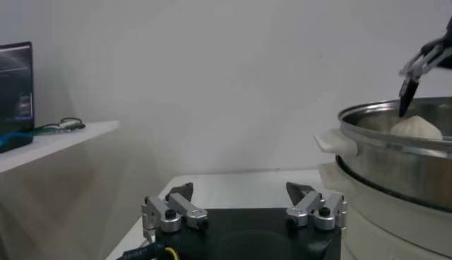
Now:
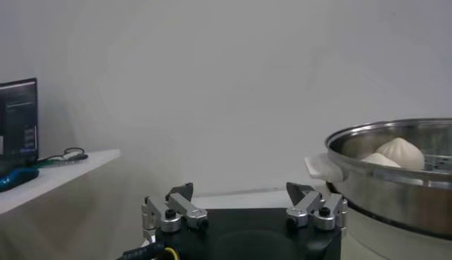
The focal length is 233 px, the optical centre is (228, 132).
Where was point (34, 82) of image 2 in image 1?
[29, 46]
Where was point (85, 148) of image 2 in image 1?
[83, 119]
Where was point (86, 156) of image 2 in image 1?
[83, 126]
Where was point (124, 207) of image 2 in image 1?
[123, 181]
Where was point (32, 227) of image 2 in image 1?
[30, 197]
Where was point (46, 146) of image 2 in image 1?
[42, 115]
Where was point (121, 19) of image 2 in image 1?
out of view
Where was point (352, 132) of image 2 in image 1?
[367, 109]
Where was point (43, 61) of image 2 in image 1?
[38, 25]
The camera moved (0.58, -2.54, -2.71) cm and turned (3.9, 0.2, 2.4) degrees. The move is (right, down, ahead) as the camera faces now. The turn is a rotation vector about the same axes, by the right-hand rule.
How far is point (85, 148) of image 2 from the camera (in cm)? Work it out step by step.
Same point in image 1: (83, 119)
Lens distortion: small
With the camera's turn undone = (83, 119) rotated by (-3.9, -0.2, -2.4) degrees = (82, 141)
Disparity in y = 141 − 148 = -7 px, too small to triangulate
Depth ≈ 81.0 cm
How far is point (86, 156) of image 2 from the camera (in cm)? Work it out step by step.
Same point in image 1: (83, 126)
Lens distortion: small
With the camera's turn undone = (83, 126) rotated by (-3.9, -0.2, -2.4) degrees = (82, 148)
Disparity in y = 148 − 156 = -8 px, too small to triangulate
Depth ≈ 62.4 cm
